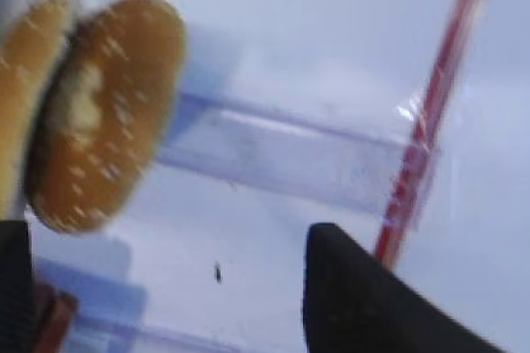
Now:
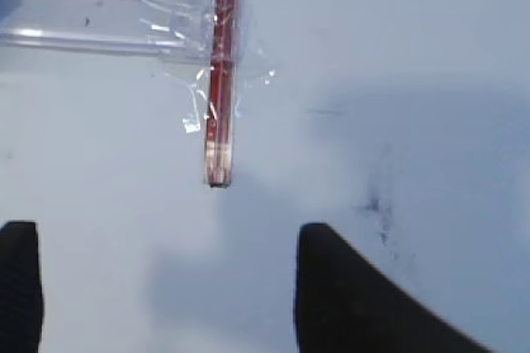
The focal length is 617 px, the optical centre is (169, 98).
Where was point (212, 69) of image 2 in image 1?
out of view
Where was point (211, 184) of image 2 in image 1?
out of view
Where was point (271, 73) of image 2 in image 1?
out of view
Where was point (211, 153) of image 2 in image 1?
out of view
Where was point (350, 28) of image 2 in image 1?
out of view
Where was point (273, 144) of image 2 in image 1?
out of view
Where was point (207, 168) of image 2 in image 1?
out of view
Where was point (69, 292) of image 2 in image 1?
out of view
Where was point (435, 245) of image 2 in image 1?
out of view
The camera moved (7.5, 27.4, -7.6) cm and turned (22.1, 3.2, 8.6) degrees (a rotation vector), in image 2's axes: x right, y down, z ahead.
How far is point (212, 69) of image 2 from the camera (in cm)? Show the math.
In image 1: out of view, so can't triangulate
Depth ~ 28.5 cm
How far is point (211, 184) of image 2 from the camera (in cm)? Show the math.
In image 1: out of view, so can't triangulate
Depth ~ 27.0 cm
